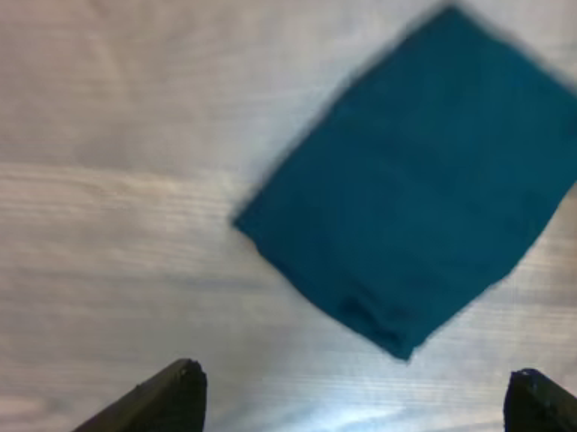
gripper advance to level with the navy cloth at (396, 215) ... 0.25 m
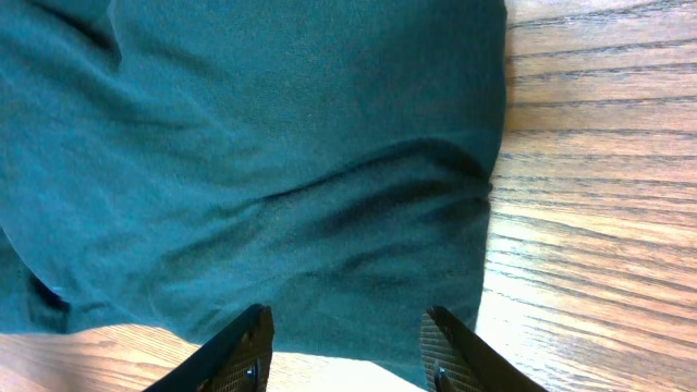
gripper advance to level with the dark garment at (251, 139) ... 0.07 m
